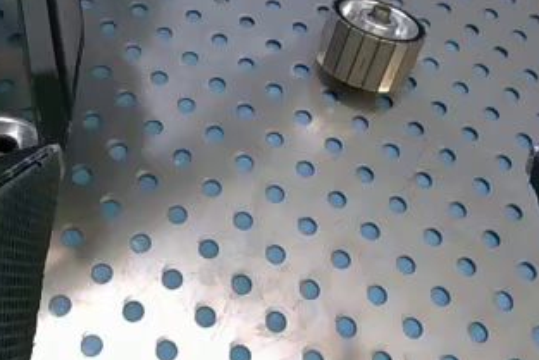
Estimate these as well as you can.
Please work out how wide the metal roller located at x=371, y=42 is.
3.4 centimetres
